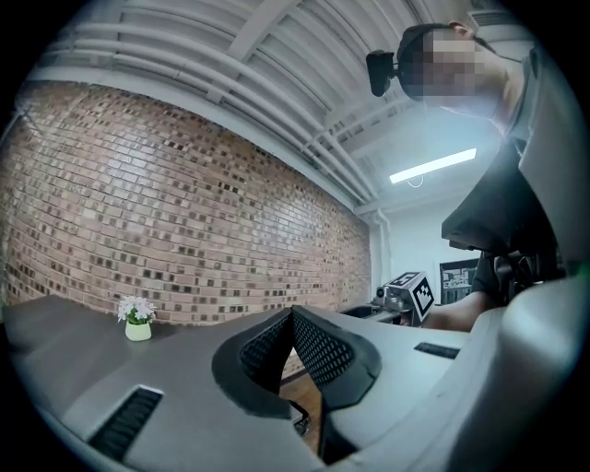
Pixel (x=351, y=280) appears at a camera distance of 210.9cm.
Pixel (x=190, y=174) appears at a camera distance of 82.2cm.
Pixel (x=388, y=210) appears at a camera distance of 232.3cm.
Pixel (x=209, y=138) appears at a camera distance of 93.7cm.
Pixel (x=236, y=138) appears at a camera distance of 111.7cm.
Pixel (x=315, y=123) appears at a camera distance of 115.3cm.
